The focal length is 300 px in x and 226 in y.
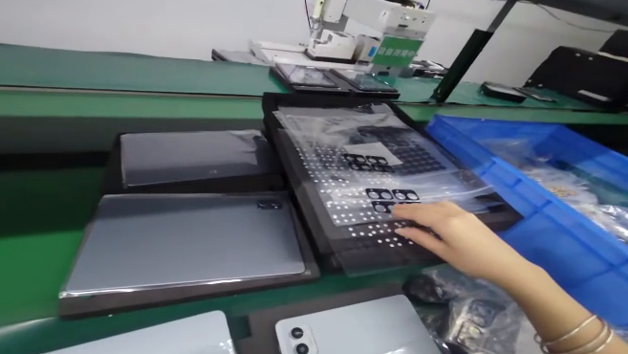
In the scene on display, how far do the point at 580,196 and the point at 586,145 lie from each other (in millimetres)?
155

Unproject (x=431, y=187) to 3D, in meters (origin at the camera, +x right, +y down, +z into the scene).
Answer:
(0.172, 0.021, 0.454)

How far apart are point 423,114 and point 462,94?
15.57 inches

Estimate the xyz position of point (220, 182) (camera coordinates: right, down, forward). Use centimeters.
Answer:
(-14.8, 1.1, 47.2)

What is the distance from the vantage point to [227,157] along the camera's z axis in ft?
1.70

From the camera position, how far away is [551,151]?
27.68 inches

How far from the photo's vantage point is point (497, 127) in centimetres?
63.2

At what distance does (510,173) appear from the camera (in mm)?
448

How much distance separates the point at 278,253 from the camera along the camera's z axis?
36.8 cm

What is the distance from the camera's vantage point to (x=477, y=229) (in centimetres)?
28.9

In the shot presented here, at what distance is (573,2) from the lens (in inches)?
33.40

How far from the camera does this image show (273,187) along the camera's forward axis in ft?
1.60

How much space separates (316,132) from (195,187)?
22.7 cm

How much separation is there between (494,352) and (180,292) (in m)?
0.34

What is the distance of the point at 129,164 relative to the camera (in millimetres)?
452

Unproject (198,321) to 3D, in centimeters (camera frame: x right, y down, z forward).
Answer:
(-11.2, 18.2, 28.5)
